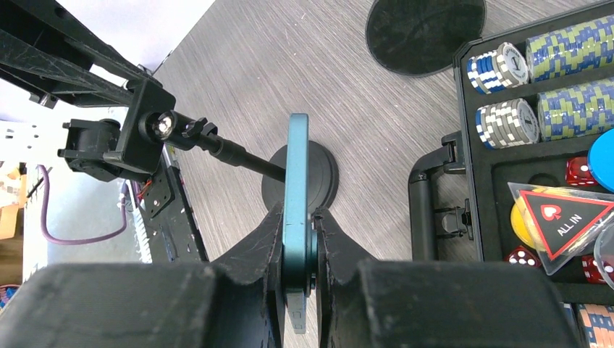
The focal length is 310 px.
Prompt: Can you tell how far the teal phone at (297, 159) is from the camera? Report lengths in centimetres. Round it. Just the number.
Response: 11

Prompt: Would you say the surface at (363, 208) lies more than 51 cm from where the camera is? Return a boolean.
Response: false

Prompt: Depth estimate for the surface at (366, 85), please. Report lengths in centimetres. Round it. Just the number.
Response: 40

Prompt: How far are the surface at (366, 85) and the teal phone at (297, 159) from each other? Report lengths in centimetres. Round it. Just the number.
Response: 32

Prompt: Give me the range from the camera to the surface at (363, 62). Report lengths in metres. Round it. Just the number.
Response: 0.41

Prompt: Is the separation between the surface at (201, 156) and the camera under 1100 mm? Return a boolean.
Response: true

